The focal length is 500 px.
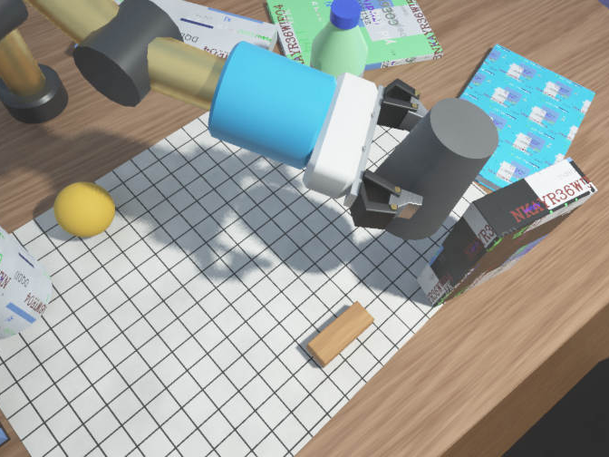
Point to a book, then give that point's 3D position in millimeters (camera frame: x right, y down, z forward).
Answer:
(525, 115), at (285, -146, 628)

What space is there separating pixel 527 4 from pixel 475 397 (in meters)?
0.601

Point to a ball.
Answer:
[84,209]

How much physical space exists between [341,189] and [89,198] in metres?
0.279

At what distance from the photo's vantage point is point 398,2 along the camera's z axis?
71.6 centimetres

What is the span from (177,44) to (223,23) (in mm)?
337

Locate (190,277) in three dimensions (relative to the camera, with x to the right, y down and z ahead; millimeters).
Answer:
(-118, 50, 520)

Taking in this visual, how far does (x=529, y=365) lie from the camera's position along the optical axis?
0.497 metres

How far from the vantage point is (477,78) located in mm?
653

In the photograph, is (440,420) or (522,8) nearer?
(440,420)

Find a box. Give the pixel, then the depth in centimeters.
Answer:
(503, 229), 37.0 centimeters

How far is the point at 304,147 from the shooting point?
0.343 m

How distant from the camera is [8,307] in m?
0.440

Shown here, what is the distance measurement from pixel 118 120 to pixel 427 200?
1.356 ft

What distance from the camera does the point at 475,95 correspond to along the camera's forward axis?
639 millimetres

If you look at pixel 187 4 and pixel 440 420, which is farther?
pixel 187 4

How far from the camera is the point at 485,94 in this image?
64.0 cm

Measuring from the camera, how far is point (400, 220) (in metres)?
0.387

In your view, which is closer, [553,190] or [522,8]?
[553,190]

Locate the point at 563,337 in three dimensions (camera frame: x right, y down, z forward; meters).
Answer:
(0.273, 0.115, 0.513)
